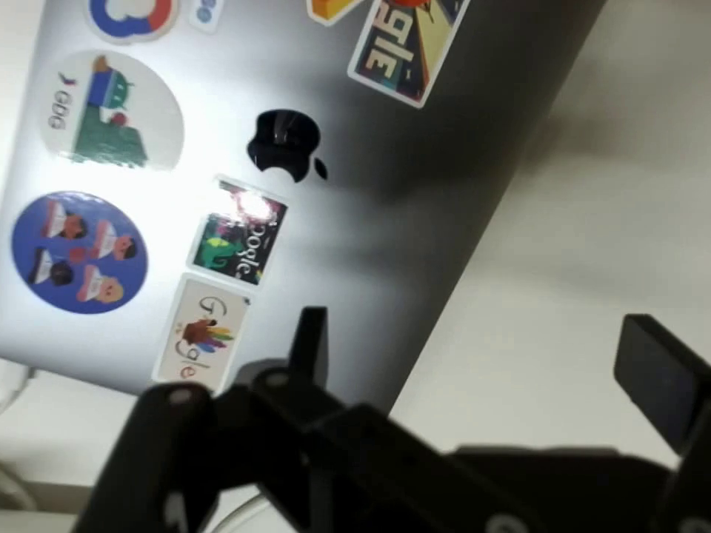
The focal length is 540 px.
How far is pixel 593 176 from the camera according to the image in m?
0.28

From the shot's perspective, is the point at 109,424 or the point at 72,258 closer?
the point at 72,258

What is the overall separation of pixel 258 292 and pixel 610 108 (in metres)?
0.20

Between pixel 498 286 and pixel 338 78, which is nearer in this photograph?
pixel 338 78

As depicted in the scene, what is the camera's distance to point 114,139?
24.5cm

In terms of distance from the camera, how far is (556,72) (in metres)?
0.26

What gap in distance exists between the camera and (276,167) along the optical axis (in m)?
0.26

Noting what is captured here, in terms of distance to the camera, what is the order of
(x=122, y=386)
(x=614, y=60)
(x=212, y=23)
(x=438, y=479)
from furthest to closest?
1. (x=122, y=386)
2. (x=614, y=60)
3. (x=212, y=23)
4. (x=438, y=479)

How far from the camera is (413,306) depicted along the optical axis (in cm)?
29.6

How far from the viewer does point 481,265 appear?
29.4cm

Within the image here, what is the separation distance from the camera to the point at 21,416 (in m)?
0.30

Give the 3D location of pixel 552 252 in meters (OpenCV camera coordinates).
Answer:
(0.108, -0.008, 0.295)

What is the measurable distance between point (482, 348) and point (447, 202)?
0.304 ft

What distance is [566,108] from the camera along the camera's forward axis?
0.27 meters

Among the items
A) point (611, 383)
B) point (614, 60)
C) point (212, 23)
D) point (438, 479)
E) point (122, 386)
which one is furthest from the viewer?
point (611, 383)

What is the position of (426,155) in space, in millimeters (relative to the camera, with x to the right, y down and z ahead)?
(35, -55, 265)

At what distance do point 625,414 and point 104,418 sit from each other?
0.31 meters

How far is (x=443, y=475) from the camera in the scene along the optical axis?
0.08 m

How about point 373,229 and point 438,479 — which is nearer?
point 438,479

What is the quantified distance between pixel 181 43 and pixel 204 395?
179mm

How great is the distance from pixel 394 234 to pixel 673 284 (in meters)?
0.17

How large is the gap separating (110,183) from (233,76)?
75 mm

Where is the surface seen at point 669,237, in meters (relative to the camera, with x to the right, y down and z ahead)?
(0.176, -0.016, 0.299)
